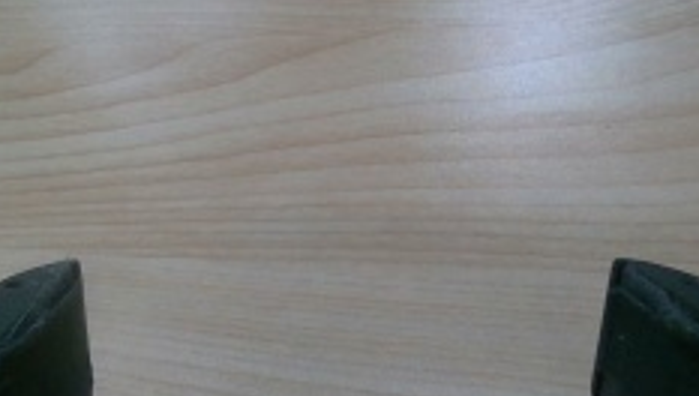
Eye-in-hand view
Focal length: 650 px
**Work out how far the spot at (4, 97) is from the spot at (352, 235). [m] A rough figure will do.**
0.13 meters

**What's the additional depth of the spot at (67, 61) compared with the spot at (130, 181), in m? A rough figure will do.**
0.04 meters

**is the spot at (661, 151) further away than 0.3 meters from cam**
no

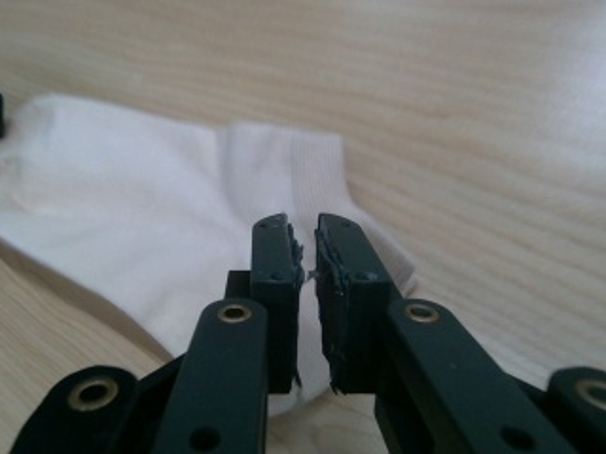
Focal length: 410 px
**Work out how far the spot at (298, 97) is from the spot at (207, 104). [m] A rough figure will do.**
0.04 meters

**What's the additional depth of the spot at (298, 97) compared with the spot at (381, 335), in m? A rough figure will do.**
0.12 meters

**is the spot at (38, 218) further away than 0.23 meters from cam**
no

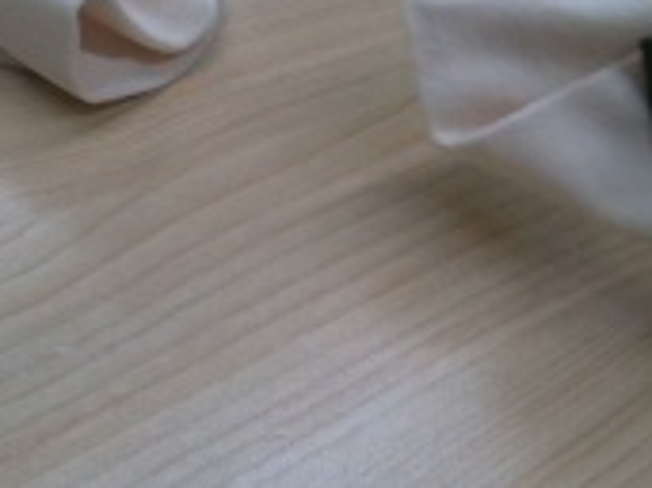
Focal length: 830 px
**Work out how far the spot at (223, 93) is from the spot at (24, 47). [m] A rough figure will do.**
0.05 meters

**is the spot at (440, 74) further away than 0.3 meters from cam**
no

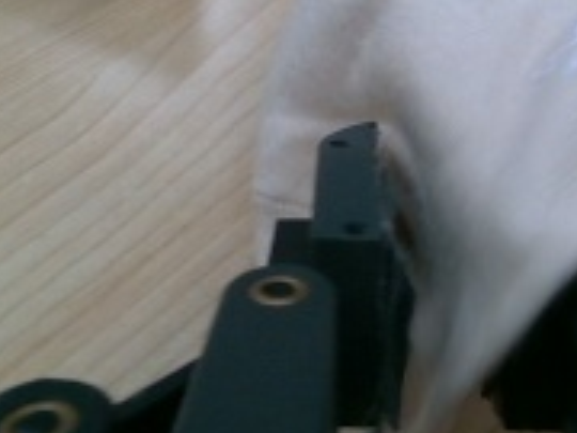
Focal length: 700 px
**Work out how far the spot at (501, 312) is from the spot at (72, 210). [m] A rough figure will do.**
0.10 meters

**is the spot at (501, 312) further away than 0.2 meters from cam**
no

